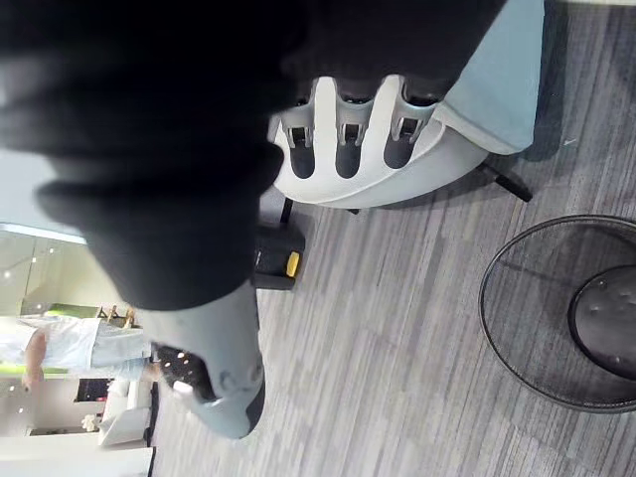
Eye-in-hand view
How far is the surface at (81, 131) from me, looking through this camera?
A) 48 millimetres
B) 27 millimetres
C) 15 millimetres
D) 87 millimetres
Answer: A) 48 millimetres
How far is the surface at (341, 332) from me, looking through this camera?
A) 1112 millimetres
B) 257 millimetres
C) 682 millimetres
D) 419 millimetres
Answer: A) 1112 millimetres
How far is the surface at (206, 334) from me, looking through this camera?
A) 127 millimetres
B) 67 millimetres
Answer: B) 67 millimetres
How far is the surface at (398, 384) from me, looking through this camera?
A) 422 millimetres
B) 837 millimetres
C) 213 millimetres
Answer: B) 837 millimetres
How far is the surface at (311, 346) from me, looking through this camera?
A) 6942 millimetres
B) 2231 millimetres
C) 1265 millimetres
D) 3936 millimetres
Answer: C) 1265 millimetres
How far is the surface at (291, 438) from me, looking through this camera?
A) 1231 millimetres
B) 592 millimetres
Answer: A) 1231 millimetres
